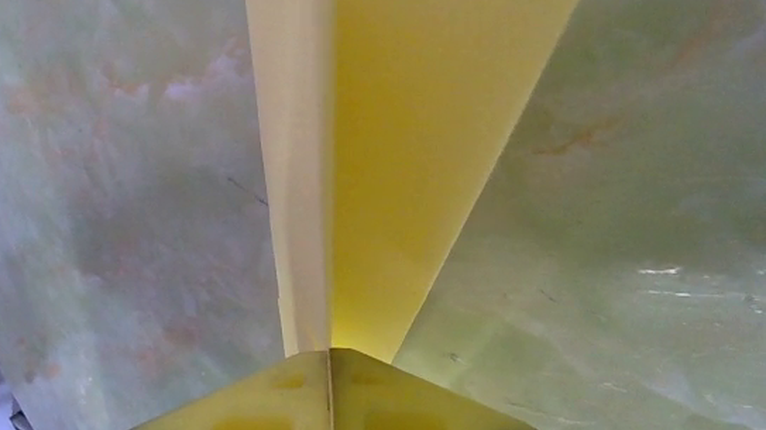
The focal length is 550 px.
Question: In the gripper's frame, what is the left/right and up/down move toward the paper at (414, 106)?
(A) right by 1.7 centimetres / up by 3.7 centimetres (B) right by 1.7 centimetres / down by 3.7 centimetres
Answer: A

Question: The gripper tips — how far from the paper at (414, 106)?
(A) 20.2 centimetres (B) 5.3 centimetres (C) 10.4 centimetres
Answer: B

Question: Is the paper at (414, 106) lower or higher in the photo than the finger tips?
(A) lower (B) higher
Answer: B

